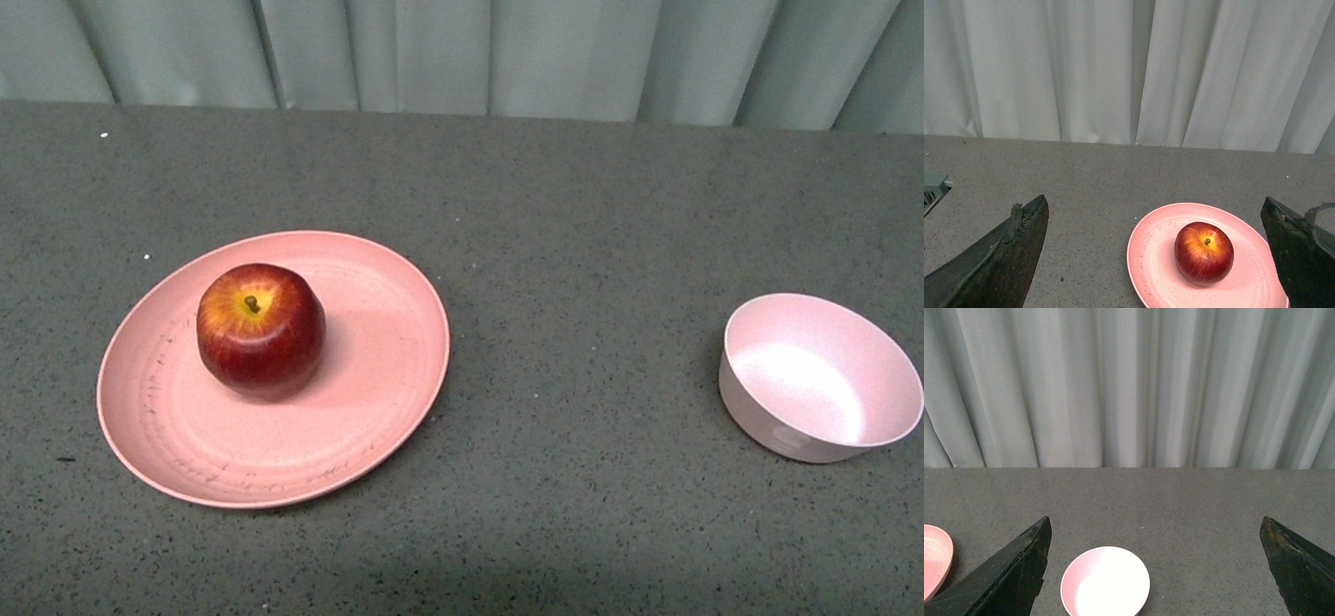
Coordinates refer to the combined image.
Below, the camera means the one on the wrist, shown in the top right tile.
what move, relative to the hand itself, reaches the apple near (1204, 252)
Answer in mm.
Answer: 88 millimetres right, 207 millimetres down and 148 millimetres forward in the gripper frame.
